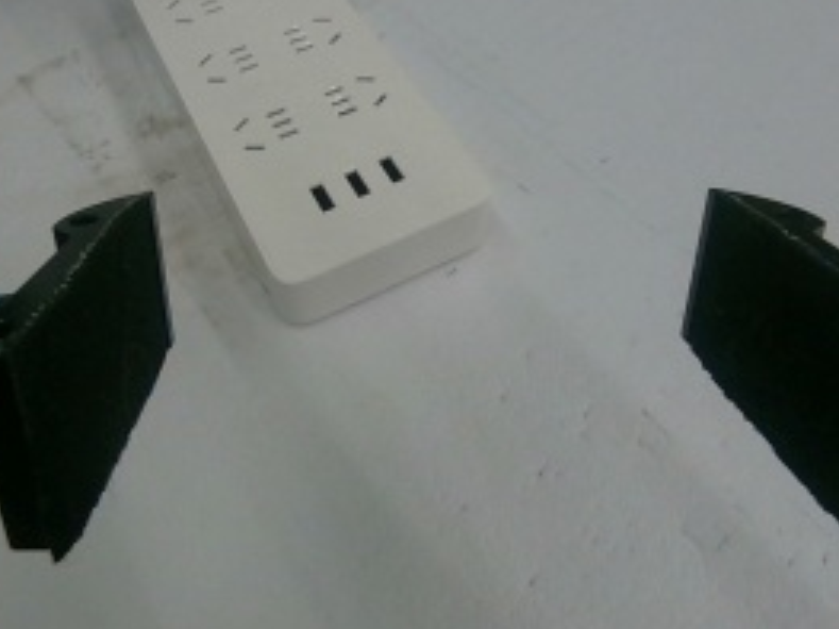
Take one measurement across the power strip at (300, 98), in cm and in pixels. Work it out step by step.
Physical size ≈ 8.3 cm
Edge pixels: (205, 143), (387, 58)
Apparent size = √((387 - 205)² + (143 - 58)²) = 201 px
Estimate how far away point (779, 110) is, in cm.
30.8
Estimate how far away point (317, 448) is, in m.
0.229
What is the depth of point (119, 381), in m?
0.093
